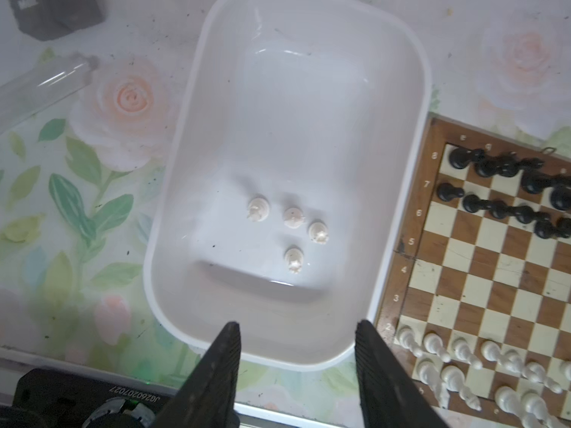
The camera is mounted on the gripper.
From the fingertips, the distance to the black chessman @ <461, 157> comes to 21.2 centimeters.
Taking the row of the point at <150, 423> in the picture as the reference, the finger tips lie above it.
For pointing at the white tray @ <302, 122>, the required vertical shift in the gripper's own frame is up.
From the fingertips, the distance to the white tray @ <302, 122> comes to 18.3 centimeters.
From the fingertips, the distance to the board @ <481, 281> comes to 22.4 centimeters.
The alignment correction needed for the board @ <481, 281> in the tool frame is 17.2 centimeters to the right and 8.9 centimeters down.
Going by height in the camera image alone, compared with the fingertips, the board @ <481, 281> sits higher.
